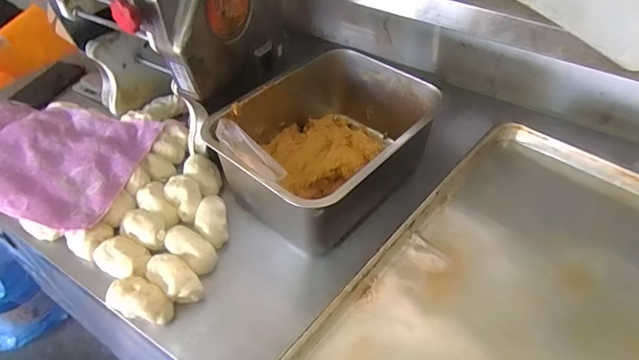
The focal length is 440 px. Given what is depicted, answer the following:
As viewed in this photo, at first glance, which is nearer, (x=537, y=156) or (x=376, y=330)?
(x=376, y=330)

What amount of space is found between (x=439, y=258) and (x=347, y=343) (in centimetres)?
17.2

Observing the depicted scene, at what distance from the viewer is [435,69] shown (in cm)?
103.5

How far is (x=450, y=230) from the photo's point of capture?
23.62 inches

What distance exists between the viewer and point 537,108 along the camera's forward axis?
950 mm

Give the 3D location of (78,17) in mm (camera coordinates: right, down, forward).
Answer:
(-408, -274, 740)

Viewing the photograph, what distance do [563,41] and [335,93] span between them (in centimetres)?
41.0

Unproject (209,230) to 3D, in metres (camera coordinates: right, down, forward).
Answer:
(-0.170, 0.079, 0.676)

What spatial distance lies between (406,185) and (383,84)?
18.9 centimetres

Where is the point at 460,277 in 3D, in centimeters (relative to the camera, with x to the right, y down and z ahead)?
(17.9, 12.4, 55.8)

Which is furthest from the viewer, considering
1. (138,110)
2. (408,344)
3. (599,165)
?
(138,110)

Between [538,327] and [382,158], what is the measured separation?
283mm

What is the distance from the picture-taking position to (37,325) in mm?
1375

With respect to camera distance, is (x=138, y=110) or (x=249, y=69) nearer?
(x=249, y=69)

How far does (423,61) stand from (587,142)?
0.391 m

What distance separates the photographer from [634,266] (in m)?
0.548

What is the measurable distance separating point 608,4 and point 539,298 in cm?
33.9

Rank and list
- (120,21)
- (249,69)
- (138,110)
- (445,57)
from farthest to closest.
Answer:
(445,57)
(138,110)
(249,69)
(120,21)

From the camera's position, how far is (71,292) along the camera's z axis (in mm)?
1067

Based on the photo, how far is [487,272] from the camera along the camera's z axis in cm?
56.0

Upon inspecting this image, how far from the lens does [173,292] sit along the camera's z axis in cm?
60.5

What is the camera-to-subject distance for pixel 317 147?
0.755 m

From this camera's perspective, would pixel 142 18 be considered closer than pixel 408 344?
No
